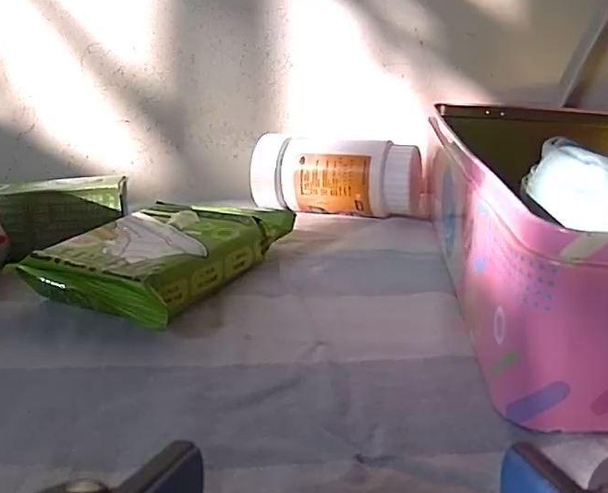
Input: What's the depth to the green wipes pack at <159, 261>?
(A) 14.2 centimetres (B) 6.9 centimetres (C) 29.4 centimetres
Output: C
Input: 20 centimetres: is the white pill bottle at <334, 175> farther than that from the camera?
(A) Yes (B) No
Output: A
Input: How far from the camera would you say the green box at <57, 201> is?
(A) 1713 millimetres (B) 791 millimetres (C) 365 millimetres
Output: C
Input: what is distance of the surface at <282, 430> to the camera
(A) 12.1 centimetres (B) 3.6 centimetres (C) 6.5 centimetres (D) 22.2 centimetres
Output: D
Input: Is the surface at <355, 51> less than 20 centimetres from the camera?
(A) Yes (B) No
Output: B
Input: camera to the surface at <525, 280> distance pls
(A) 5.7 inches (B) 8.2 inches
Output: B
